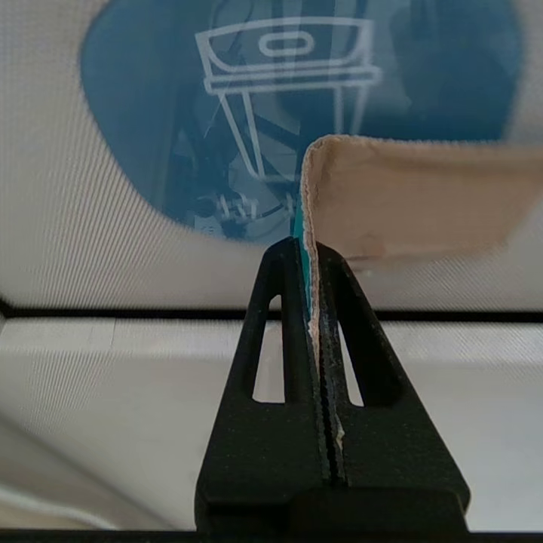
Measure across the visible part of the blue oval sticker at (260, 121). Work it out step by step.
Physical size ≈ 9.5 cm
Edges: (96, 121), (507, 121)
Size in pixels = 507 − 96 = 411 px
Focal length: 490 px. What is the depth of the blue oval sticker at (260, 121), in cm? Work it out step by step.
Depth = focal length × physical size / size in pixels = 490 × 9.5 / 411 = 11.3 cm
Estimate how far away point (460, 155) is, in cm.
11.7
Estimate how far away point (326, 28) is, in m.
0.094
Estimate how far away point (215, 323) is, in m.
0.205
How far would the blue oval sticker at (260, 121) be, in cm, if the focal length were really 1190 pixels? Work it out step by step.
Depth = focal length × physical size / size in pixels = 1190 × 9.5 / 411 = 27.5 cm
